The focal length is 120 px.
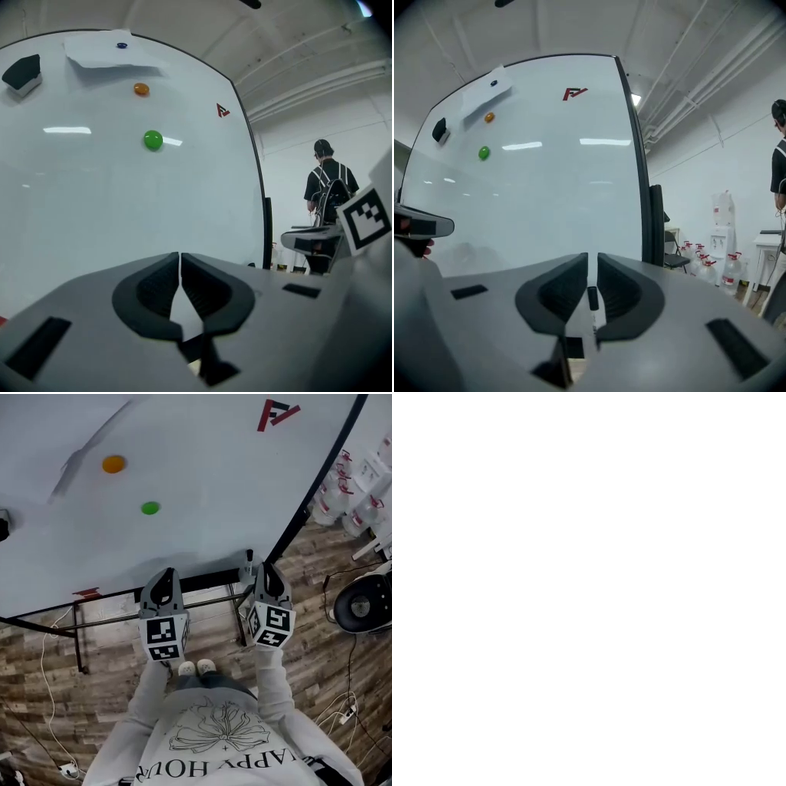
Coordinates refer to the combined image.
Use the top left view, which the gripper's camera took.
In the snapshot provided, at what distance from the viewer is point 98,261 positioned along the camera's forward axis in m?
0.10

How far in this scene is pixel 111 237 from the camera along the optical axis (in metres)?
0.12

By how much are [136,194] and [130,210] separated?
0.02 metres

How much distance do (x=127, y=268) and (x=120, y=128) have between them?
0.18 meters

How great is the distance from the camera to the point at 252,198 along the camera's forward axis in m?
0.31

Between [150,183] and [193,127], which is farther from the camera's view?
[193,127]

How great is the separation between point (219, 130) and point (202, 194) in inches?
7.15

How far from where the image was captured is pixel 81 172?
10.1 centimetres

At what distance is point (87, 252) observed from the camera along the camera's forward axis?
0.10 metres

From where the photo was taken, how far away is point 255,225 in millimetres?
309

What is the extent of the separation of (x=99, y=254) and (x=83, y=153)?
134 mm

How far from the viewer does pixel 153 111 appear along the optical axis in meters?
0.17

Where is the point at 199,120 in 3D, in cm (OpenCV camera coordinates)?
(1.2, -17.2, 23.6)

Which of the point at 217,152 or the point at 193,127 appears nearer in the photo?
the point at 193,127

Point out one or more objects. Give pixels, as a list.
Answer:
- backpack (329, 192)

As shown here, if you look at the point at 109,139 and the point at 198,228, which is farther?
the point at 198,228

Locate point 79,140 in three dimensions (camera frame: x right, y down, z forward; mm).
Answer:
(-153, -77, 101)

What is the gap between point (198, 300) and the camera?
0.08 m
